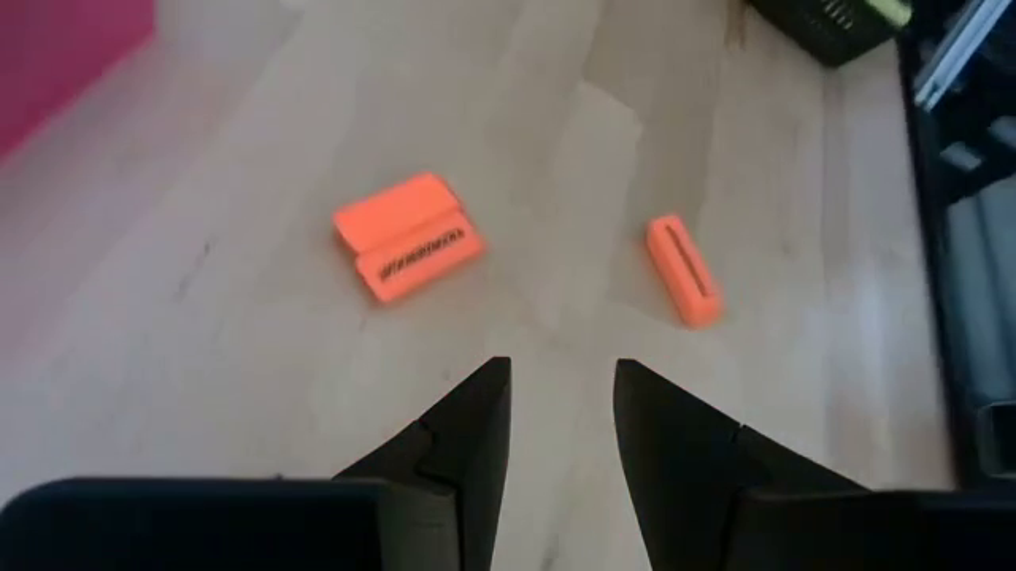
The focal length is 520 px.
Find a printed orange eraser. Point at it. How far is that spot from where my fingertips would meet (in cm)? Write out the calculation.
Where the fingertips would meet: at (560, 380), depth: about 11.0 cm
Printed orange eraser: at (696, 295), depth: about 25.8 cm
Forward = object depth - fingertip depth = 25.8 - 11.0 = 14.8 cm
Right of the fingertips: about 8.2 cm
Down from the fingertips: about -1.7 cm
Total distance = sqrt(forward^2 + right^2 + down^2) = sqrt(14.8^2 + 8.2^2 + (-1.7)^2) = 17.0 cm
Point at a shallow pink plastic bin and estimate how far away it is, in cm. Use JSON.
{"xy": [65, 37], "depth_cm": 17.7}
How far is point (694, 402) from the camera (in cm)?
8.3
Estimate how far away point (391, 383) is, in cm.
19.9
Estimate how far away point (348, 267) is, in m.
0.21
